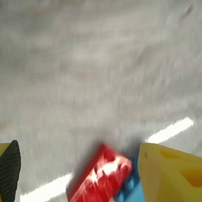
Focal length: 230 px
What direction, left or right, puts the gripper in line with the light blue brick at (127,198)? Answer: Right
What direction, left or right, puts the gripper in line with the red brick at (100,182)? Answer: Right
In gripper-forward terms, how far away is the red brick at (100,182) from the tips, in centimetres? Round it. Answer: About 8cm
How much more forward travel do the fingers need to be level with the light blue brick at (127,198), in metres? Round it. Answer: About 0.07m
